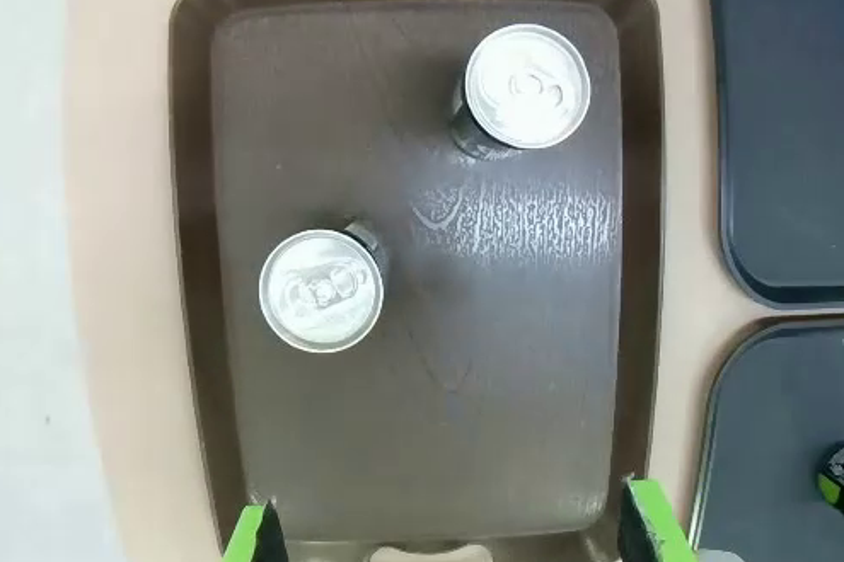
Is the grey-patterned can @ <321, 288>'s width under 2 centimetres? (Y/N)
N
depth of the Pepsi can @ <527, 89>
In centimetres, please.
23.6 centimetres
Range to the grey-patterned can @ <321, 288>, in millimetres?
252 millimetres
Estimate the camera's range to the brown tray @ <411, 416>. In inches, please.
15.4 inches
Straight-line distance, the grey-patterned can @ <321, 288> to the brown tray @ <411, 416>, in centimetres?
16.2 centimetres
